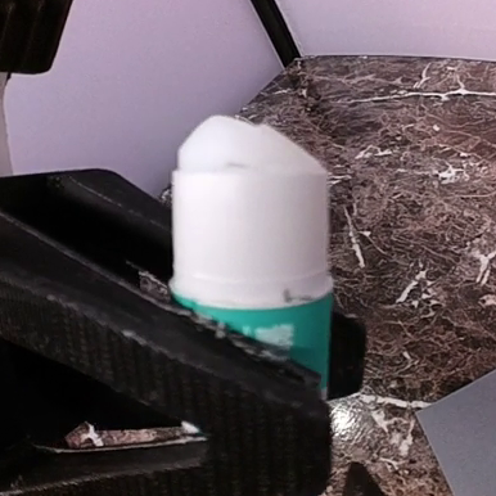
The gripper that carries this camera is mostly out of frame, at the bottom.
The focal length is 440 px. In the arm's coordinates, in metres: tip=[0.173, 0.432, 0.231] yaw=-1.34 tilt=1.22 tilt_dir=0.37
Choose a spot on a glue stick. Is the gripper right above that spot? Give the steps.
Glue stick: pixel (249, 206)
Where the gripper would land: (275, 482)
Error right in the image ~ 0.024 m, after correcting for the viewing angle (in raw pixels, the point is left of the landing spot)
Error up in the image ~ 0.014 m
Image right, in the arm's axes = (cos(yaw), sin(yaw)) = (cos(-1.34), sin(-1.34)) = (0.229, -0.973)
Image up, in the arm's axes = (-sin(yaw), cos(yaw)) = (0.973, 0.229)
Move = error right * image right + error up * image up = 0.024 * (0.229, -0.973) + 0.014 * (0.973, 0.229) = (0.019, -0.020) m
New position = tip + move = (0.173, 0.432) + (0.019, -0.020) = (0.192, 0.412) m
Distance to move = sqrt(0.019**2 + (-0.020)**2) = 0.028 m
Lined up (within 0.02 m)? 0.028 >= 0.02, so no
